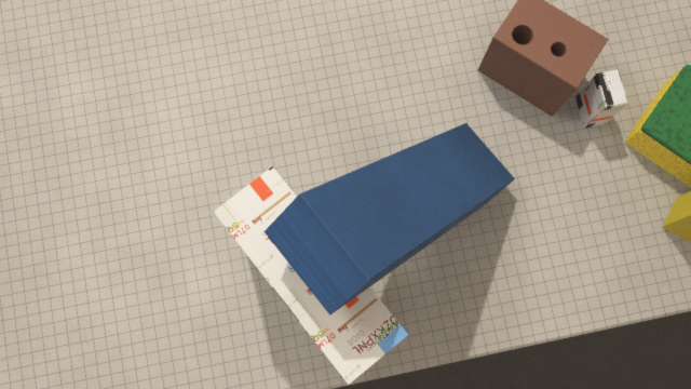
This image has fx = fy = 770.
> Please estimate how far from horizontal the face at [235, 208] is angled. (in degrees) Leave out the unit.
0
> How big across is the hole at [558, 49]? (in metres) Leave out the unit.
0.01
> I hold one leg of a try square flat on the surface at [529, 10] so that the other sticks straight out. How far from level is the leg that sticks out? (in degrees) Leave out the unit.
90
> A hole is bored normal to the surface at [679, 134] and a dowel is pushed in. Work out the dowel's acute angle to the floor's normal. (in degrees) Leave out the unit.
0
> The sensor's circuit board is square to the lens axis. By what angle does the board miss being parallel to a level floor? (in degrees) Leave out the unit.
12
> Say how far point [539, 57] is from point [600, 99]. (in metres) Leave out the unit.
0.06
